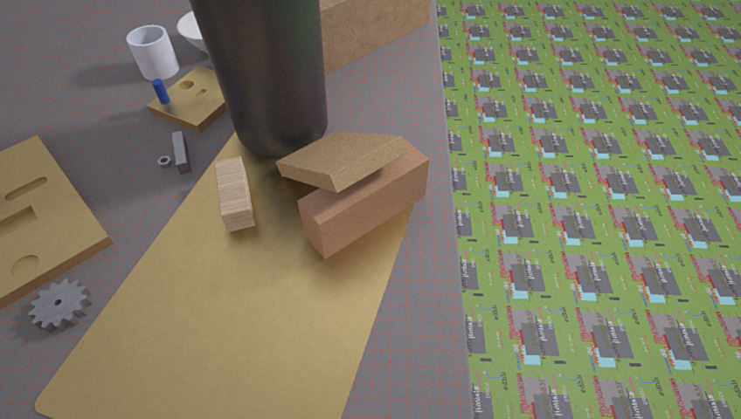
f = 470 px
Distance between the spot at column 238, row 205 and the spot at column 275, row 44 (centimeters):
15
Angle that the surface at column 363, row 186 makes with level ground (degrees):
0
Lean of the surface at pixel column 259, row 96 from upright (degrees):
2
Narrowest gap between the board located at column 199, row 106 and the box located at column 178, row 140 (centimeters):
2
